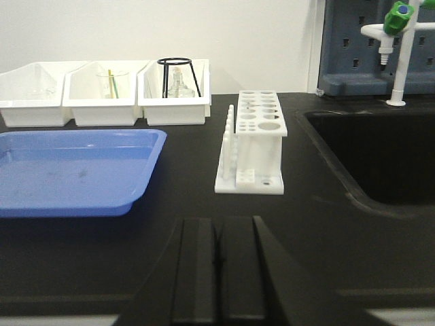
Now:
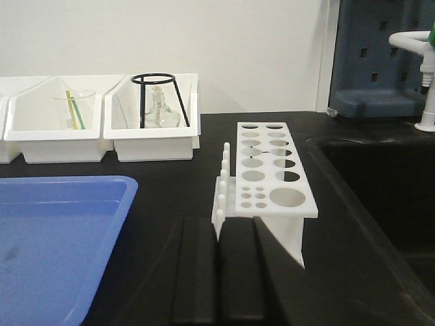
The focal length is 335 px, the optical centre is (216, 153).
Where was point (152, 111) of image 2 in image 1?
[173, 87]
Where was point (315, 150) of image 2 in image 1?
[301, 118]
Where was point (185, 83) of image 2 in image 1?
[199, 67]
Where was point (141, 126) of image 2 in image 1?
[165, 98]
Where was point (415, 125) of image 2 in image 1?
[387, 101]
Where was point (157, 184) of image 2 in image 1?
[178, 138]
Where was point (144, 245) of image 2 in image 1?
[173, 170]
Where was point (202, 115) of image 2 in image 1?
[212, 95]
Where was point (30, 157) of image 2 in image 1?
[81, 121]
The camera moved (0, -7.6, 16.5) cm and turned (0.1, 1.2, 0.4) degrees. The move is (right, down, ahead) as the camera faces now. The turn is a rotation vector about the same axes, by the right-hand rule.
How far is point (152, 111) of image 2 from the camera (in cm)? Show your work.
Same point in image 1: (173, 87)
Lens distortion: small
Without the rotation = (173, 87) rotated by (-0.1, -1.2, -0.4) degrees = (165, 88)
Disparity in y = 88 − 111 = -23 px
Pixels from centre = 88 − 153 = -65 px
Depth = (focal length × move down − pixels from centre × move ahead) ÷ disparity = (335 × (-7.6) − (-65) × 16.5) ÷ (-23) = (-2546 − (-1072.5)) ÷ (-23) = -1473.5 ÷ (-23) = 64.1 cm
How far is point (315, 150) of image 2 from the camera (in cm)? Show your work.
Same point in image 1: (301, 118)
Lens distortion: small
Without the rotation = (301, 118) rotated by (-0.1, -1.2, -0.4) degrees = (293, 118)
Disparity in y = 118 − 150 = -32 px
Pixels from centre = 118 − 153 = -35 px
Depth = (focal length × move down − pixels from centre × move ahead) ÷ disparity = (335 × (-7.6) − (-35) × 16.5) ÷ (-32) = (-2546 − (-577.5)) ÷ (-32) = -1968.5 ÷ (-32) = 61.5 cm
